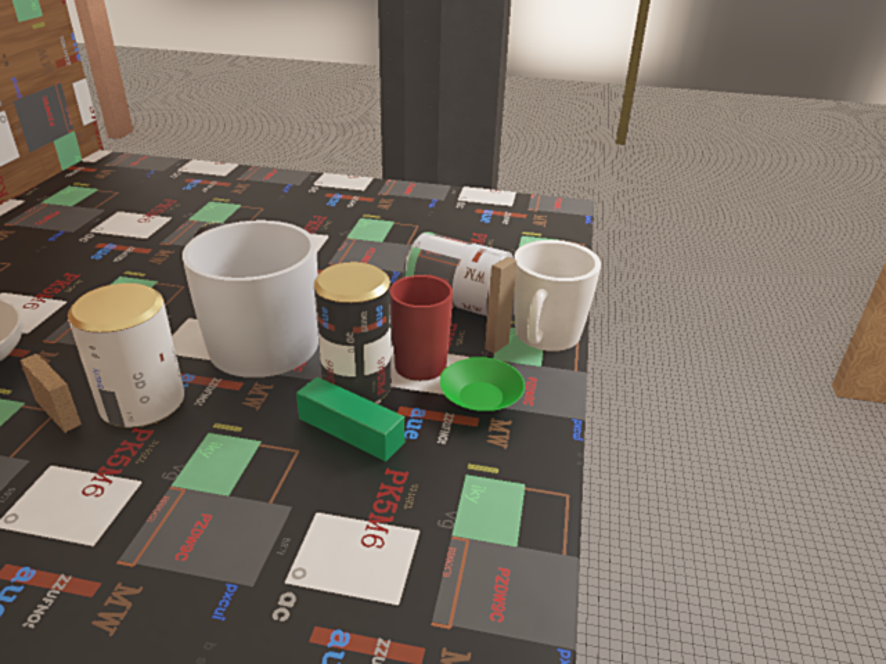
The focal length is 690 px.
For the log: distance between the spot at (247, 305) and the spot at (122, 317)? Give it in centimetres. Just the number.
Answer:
11
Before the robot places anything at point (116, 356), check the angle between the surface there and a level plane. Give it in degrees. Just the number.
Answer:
90
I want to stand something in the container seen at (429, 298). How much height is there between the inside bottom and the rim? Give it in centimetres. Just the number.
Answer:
8
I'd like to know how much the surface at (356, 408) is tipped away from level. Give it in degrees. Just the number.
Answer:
0
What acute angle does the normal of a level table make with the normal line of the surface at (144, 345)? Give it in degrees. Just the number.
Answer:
90
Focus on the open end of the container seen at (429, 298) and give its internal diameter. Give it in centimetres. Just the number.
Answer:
5
